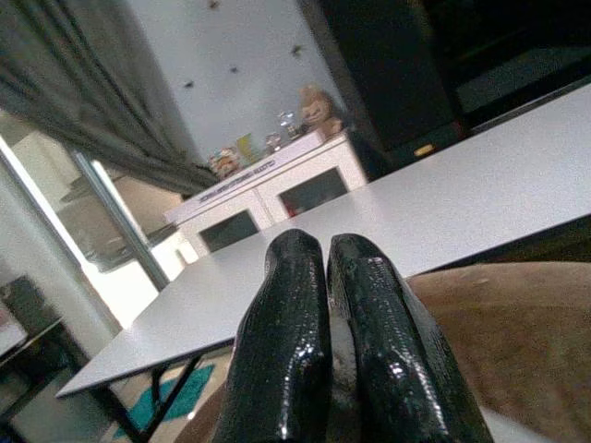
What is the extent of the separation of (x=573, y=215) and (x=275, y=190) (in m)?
0.846

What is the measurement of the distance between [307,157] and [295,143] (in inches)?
2.47

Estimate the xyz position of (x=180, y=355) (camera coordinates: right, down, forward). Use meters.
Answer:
(-0.240, 0.291, 0.775)

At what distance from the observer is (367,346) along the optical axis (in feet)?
0.200

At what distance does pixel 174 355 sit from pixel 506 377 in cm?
63.3

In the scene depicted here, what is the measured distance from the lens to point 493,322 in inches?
17.49

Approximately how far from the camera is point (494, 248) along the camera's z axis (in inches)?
23.39

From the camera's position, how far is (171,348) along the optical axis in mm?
830

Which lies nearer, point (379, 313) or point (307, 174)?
point (379, 313)

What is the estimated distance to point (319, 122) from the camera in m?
1.323

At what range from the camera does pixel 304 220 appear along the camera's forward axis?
3.994 feet

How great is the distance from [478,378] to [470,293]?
0.380 feet

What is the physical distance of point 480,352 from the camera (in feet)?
1.427

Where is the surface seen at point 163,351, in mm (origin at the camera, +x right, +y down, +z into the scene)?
(-295, 302, 832)

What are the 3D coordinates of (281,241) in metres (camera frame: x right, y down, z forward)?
(-0.003, 0.006, 0.088)

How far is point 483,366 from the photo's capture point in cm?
42.7

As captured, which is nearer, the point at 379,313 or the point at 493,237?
the point at 379,313

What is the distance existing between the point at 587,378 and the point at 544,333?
5.2 centimetres

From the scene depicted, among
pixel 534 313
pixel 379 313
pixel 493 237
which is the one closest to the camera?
pixel 379 313

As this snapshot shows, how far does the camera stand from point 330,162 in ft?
3.907

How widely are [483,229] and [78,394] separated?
3.084ft

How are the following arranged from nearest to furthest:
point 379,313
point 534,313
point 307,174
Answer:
point 379,313
point 534,313
point 307,174
